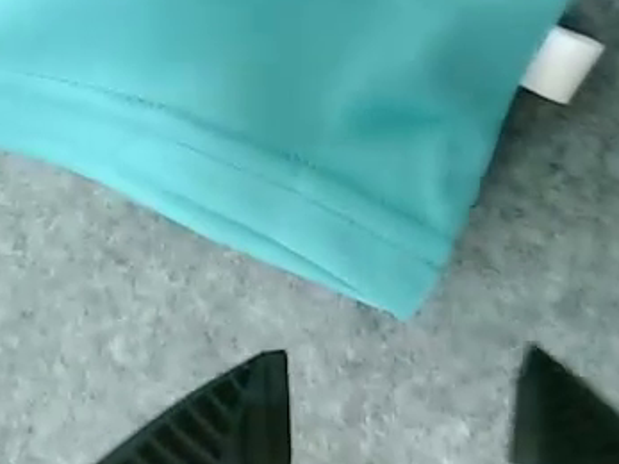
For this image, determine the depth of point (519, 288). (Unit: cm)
Point (519, 288) sits about 17 centimetres away.
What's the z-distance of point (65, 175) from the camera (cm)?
About 20 centimetres.
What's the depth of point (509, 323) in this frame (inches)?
Maybe 7 inches.
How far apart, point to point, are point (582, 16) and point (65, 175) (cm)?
That's roughly 13 centimetres.
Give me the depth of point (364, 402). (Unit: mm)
It's 184 millimetres away.
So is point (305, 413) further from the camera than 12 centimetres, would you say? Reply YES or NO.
YES.
